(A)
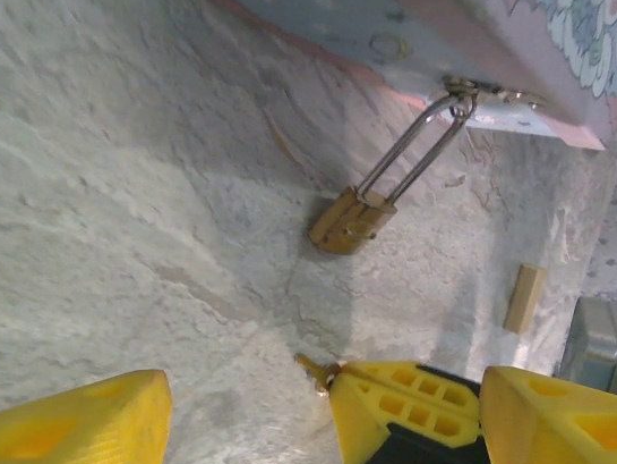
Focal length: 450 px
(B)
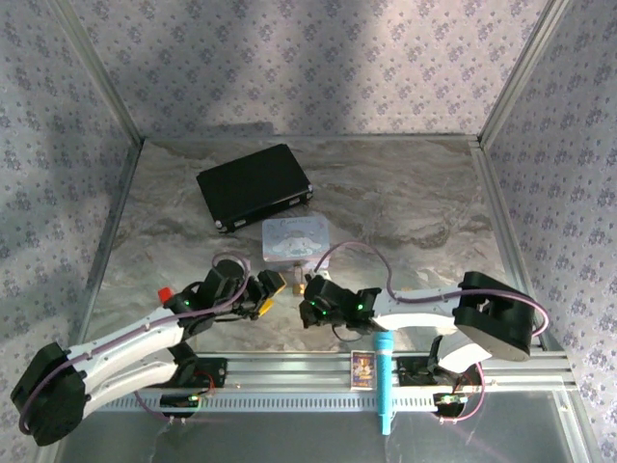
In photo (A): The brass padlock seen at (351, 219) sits 16.6 centimetres from the camera.
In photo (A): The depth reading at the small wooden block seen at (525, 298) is 39.0 centimetres.
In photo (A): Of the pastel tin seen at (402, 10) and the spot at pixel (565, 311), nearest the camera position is the pastel tin seen at (402, 10).
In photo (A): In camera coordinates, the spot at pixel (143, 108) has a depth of 11.8 centimetres.
